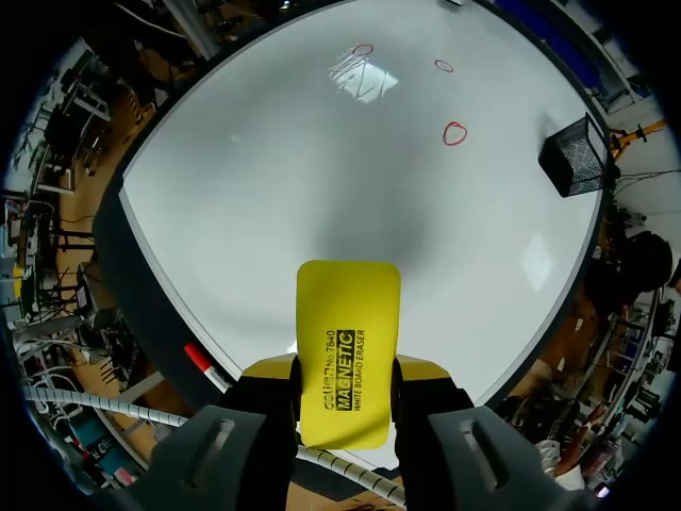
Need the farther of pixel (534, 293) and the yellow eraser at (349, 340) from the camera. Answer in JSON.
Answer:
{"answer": "pixel (534, 293)"}
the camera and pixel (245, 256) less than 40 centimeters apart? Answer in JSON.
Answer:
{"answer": true}
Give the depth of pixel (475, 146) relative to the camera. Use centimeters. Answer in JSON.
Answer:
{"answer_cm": 19.5}
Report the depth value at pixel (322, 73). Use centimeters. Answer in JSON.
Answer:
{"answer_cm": 19.4}
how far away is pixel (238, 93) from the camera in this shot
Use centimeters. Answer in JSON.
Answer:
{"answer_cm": 19.5}
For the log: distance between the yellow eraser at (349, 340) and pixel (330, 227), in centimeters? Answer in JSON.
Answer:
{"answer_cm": 12.4}
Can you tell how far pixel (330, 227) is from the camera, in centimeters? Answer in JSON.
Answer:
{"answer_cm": 19.8}
